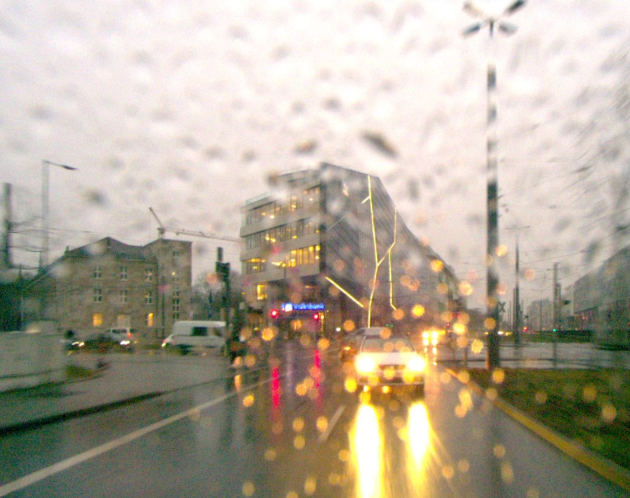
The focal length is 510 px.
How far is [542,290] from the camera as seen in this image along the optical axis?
5140cm

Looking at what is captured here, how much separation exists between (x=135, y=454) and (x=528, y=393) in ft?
28.5

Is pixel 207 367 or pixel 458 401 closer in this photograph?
pixel 458 401

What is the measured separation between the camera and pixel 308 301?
244 ft

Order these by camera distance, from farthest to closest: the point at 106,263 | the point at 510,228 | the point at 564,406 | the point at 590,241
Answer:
the point at 106,263
the point at 510,228
the point at 564,406
the point at 590,241

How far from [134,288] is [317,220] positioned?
33.5 meters

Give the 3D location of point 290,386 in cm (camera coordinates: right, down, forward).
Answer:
(-72, 417, 1519)

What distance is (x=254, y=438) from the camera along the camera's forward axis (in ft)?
25.7

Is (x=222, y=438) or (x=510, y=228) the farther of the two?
(x=510, y=228)

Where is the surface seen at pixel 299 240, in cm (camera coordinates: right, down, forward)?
(-176, -78, 6817)

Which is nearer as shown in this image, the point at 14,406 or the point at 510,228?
the point at 14,406

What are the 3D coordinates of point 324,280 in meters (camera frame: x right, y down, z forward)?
(1.58, 4.59, 73.09)

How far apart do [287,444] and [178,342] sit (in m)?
32.5

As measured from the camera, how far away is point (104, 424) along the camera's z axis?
9.67 meters

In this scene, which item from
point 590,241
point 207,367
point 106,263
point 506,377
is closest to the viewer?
point 590,241

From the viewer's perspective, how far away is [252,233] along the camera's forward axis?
7865 centimetres

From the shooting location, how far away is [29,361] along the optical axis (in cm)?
1339

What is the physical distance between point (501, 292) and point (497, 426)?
9.24 meters

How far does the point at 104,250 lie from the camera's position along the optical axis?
3177 inches

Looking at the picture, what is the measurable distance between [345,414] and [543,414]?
3743mm

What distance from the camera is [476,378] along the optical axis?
1554cm

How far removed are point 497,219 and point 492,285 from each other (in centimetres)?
222

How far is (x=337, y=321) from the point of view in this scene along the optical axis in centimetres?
7230
